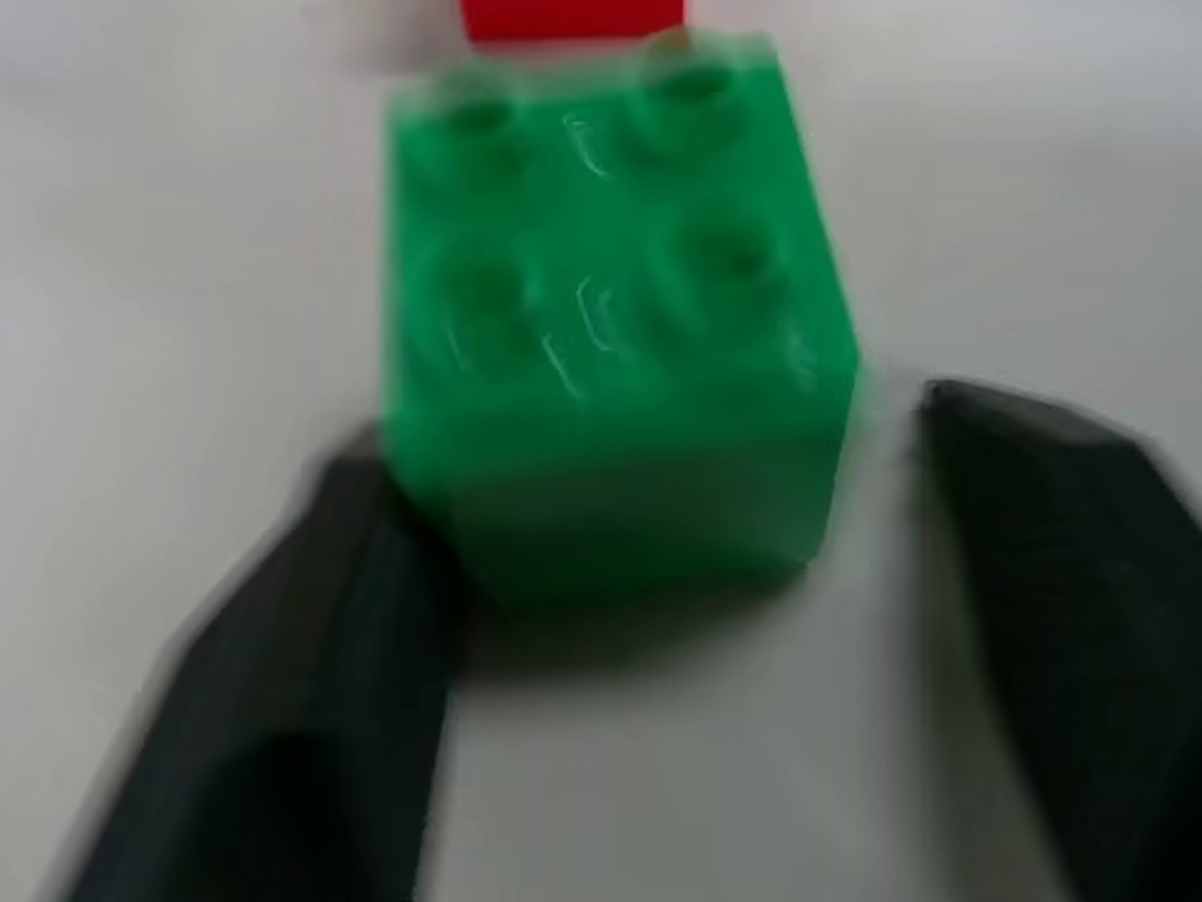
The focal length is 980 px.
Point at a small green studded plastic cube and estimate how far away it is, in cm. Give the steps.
Pixel: (622, 339)
Edges: (389, 340), (844, 296)
Apparent size = √((844 − 389)² + (340 − 296)²) = 457 px
Physical size ≈ 3.5 cm
Distance = focal length × physical size / apparent size = 980 × 3.5 / 457 = 7.5 cm
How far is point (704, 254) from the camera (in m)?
0.08
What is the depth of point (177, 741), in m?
0.06
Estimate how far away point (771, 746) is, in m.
0.08
